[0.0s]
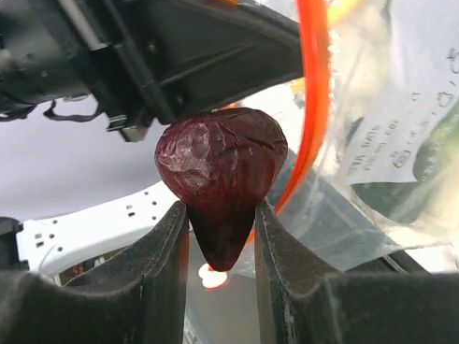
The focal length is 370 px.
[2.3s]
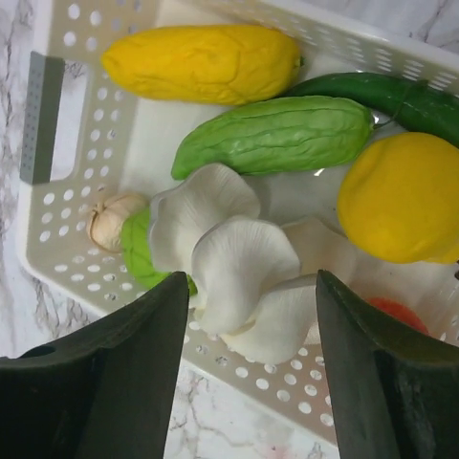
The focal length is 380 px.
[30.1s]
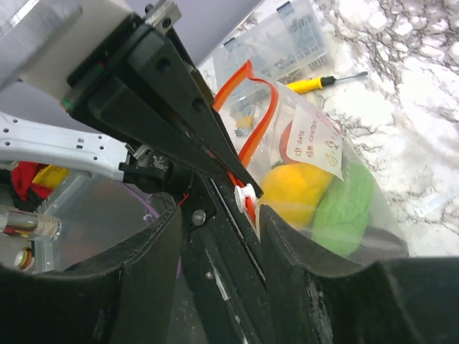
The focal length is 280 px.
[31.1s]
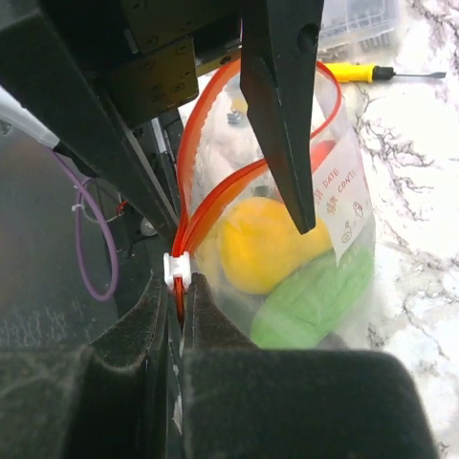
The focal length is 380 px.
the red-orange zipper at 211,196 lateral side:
right
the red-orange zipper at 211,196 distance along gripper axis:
0.036 metres
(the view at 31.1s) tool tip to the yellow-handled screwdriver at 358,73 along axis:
0.307 metres
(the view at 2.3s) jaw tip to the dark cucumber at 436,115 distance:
0.136 metres
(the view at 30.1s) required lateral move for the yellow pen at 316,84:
right
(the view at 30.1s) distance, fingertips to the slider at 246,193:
0.045 metres
